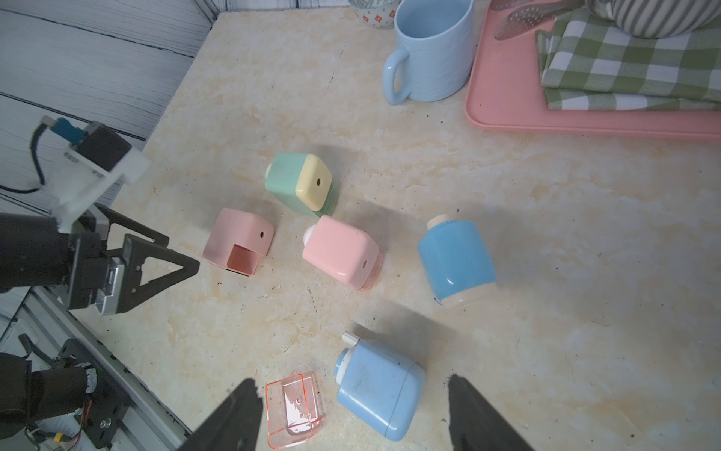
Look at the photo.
In this image, the depth of the pink sharpener at (237, 241) is roughly 33.0 cm.
The pink sharpener at (237, 241) is positioned to the gripper's left.
